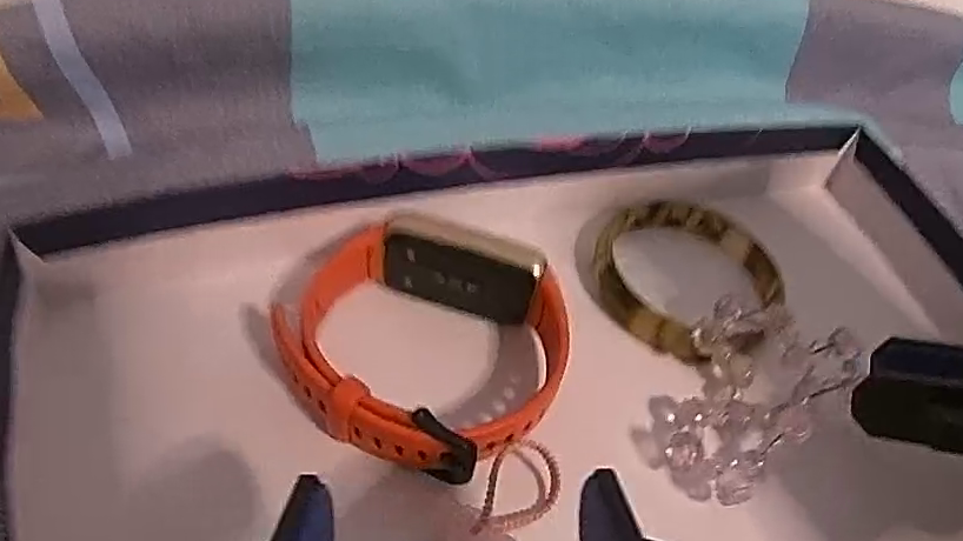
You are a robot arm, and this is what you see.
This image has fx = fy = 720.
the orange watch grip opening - 2.7 inches
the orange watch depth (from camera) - 7.3 inches
